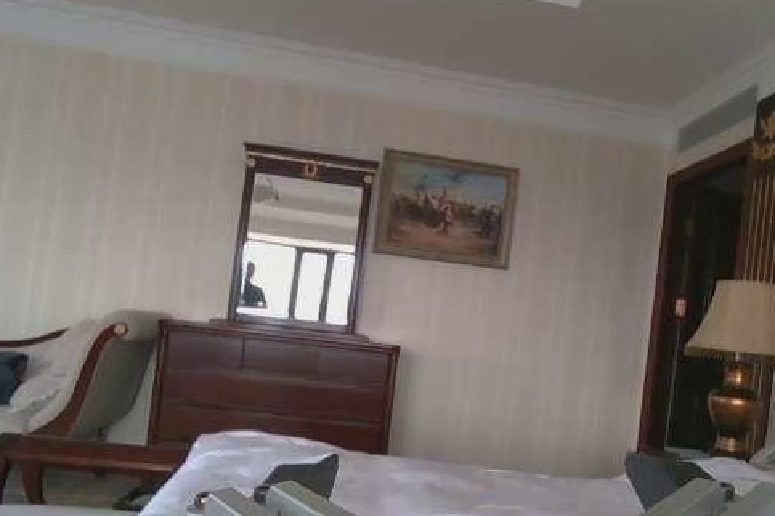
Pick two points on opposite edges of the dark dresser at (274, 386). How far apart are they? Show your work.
True size ≈ 113.2 cm
Edges: (154, 381), (391, 392)
Apparent size = √((391 - 154)² + (392 - 381)²) = 237 px
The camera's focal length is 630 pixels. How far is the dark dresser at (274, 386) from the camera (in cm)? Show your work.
Distance = focal length · true size / apparent size = 630 · 113.2 / 237 = 300.9 cm
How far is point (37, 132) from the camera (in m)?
3.364
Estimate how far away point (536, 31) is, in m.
3.093
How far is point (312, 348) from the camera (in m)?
3.126
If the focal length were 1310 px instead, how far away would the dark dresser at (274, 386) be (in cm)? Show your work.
Distance = focal length · true size / apparent size = 1310 · 113.2 / 237 = 625.7 cm
